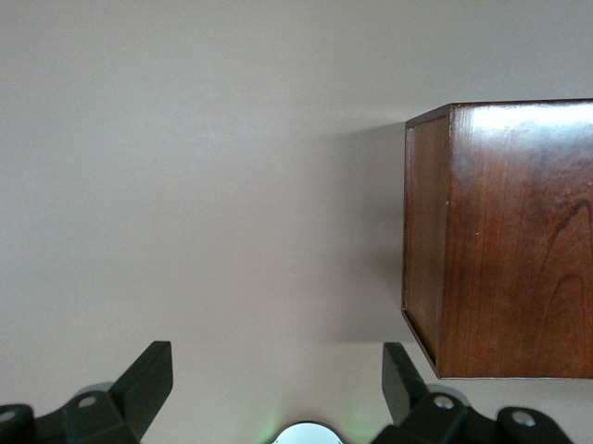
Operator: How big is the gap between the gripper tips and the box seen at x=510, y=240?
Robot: 14.6 in
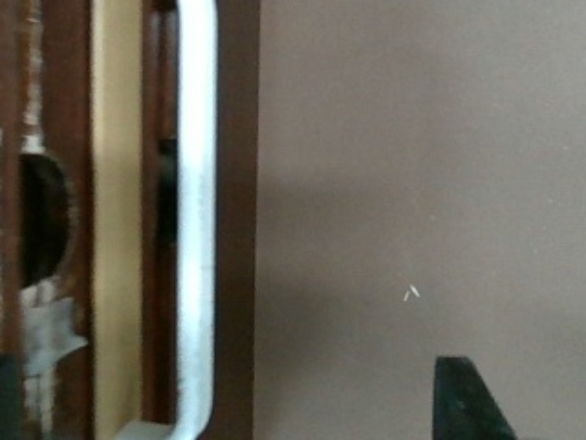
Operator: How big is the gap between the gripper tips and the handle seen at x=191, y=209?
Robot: 2.7 in
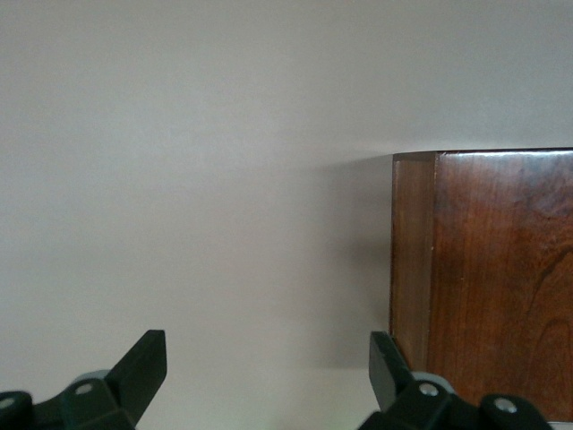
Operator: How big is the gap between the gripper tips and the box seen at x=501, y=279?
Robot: 14.1 in
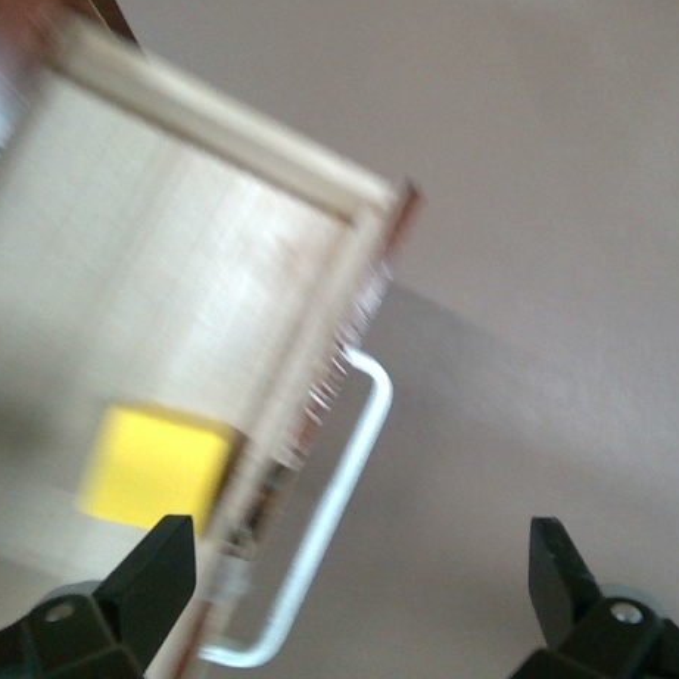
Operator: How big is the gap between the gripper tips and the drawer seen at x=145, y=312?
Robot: 7.7 in
